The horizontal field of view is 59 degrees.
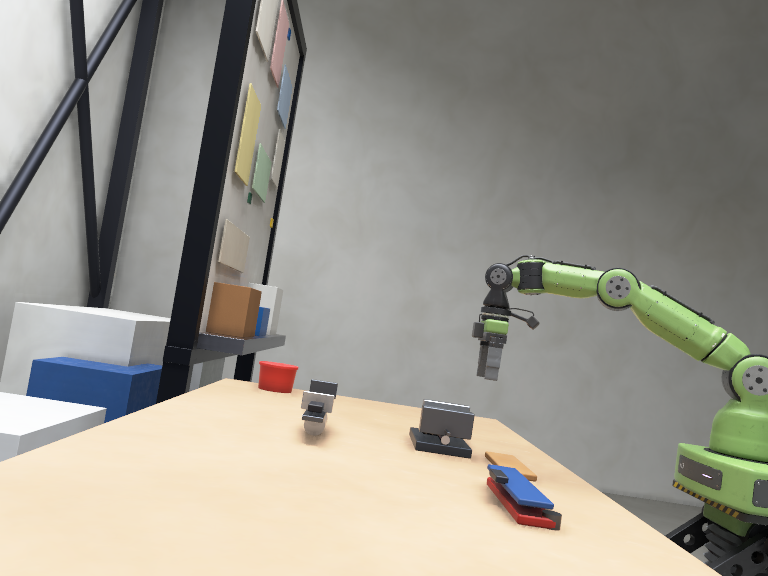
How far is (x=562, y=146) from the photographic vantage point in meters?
5.70

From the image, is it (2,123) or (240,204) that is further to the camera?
(2,123)

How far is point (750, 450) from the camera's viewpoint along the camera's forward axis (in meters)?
1.32

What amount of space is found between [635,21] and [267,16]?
13.331ft

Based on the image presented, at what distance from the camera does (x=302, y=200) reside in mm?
5602

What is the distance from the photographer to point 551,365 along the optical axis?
558.7 centimetres

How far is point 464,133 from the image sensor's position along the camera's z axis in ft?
18.63

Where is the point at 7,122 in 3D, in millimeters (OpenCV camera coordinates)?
(-2030, -892, 3635)

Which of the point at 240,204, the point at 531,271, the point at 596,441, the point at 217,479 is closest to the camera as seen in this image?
the point at 217,479

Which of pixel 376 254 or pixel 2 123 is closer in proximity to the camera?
pixel 2 123

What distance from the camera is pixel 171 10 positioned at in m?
5.66

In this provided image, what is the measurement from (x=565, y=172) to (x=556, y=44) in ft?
3.63

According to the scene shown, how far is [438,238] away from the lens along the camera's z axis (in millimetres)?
5619

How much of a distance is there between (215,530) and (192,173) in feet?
16.90

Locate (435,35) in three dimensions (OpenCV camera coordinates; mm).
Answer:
(437, -2142, 5719)

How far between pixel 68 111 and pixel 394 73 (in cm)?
267.3

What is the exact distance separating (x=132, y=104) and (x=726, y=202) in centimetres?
487.9

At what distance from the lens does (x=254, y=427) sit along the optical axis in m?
1.51

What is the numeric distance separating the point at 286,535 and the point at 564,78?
5.60 metres

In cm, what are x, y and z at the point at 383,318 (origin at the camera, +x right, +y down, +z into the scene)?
(-0.4, 25.2, 556.6)

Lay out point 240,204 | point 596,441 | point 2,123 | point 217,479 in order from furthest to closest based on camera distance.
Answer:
point 596,441
point 2,123
point 240,204
point 217,479

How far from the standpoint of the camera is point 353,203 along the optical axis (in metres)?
5.61

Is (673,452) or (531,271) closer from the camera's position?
(531,271)
